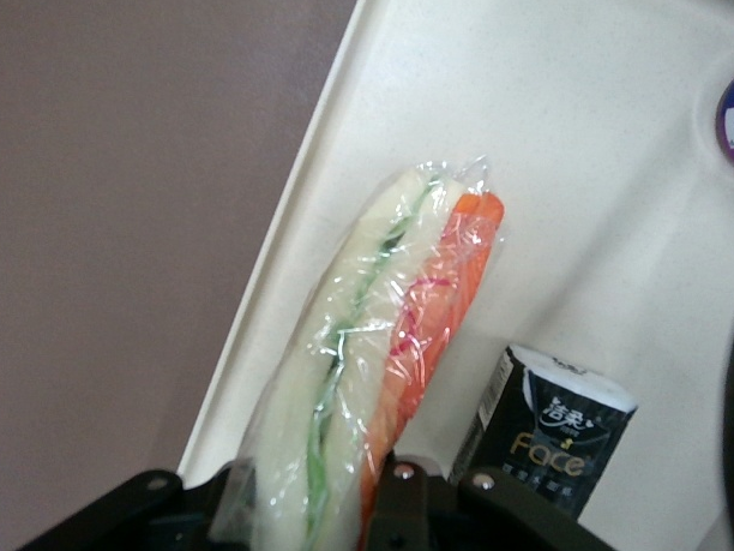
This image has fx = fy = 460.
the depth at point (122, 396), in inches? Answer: Its depth is about 9.1 in.
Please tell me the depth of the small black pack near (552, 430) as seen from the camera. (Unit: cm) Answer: Estimated at 17.9 cm.
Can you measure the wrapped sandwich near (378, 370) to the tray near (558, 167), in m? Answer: Estimated: 0.124 m.
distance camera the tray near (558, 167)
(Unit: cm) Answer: It's roughly 19.3 cm from the lens.
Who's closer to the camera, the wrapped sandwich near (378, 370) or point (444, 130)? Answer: That's the wrapped sandwich near (378, 370).
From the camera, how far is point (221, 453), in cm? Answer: Maybe 23.1 cm.
